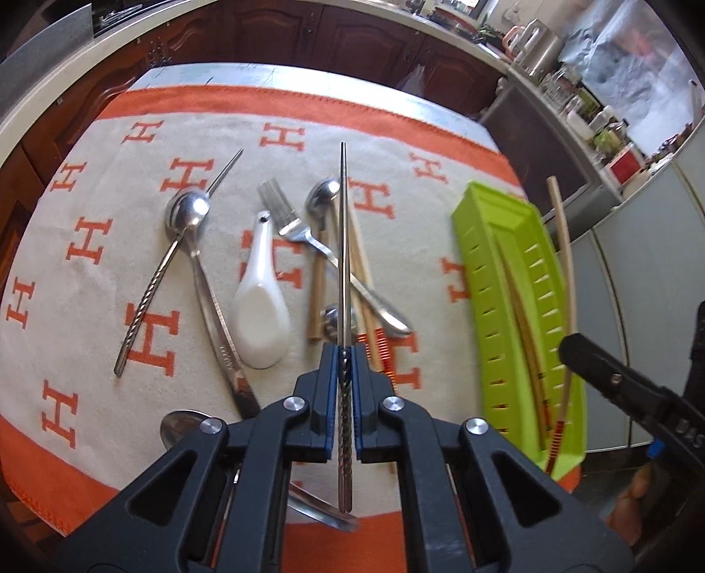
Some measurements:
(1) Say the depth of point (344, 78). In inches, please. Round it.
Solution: About 15 inches.
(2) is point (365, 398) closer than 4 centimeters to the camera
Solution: No.
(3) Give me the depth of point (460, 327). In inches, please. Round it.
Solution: About 9 inches.
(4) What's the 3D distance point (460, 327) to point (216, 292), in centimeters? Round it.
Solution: About 20 centimeters.
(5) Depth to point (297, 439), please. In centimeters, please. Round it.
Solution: About 7 centimeters.
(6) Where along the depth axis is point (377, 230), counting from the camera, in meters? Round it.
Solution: About 0.24 meters.
